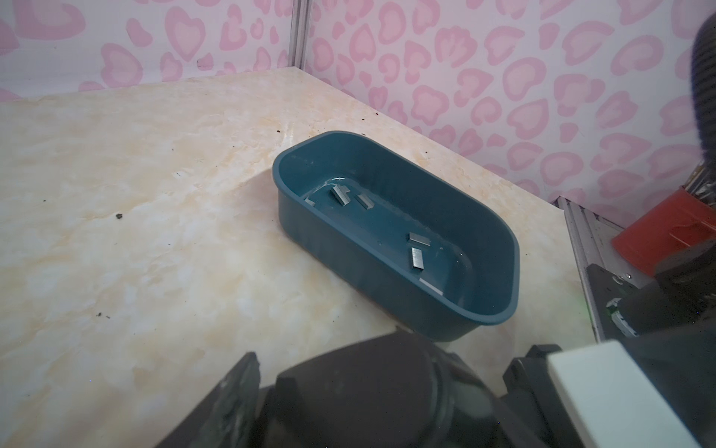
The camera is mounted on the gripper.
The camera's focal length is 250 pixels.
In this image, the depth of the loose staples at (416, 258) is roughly 28.7 centimetres.
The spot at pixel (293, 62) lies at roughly 68.5 centimetres from the camera.
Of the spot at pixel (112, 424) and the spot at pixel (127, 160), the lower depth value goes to the spot at pixel (112, 424).
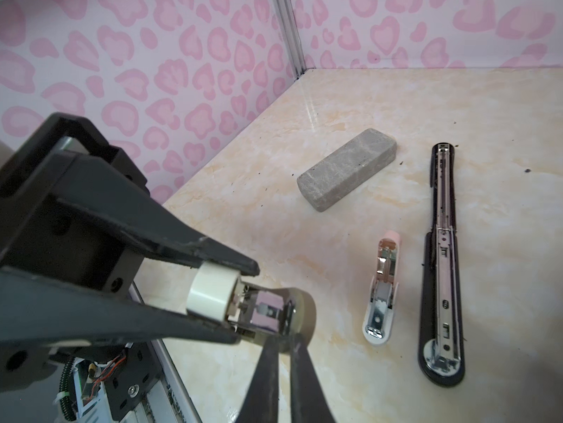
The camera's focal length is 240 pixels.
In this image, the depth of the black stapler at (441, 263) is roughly 25.0 centimetres.
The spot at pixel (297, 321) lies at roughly 9.9 centimetres from the camera.
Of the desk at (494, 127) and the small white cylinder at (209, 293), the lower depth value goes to the small white cylinder.
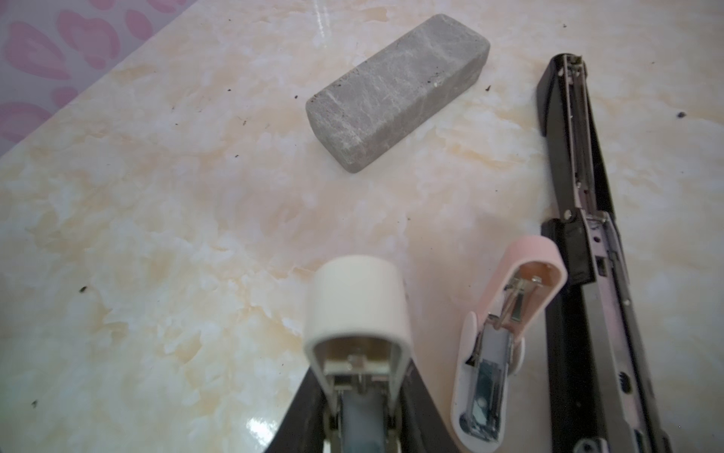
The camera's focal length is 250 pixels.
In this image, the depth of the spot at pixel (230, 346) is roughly 17.7 centimetres.
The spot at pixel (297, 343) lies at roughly 17.3 centimetres from the camera.
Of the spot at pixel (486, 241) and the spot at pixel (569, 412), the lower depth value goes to the spot at pixel (569, 412).
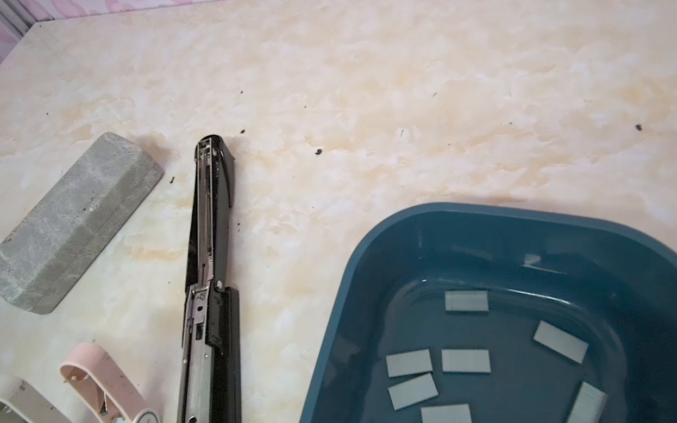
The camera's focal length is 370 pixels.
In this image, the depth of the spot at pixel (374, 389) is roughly 21.2 centimetres.
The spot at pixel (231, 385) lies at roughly 23.4 centimetres from the camera.
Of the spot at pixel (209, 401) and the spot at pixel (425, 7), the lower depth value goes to the spot at pixel (209, 401).
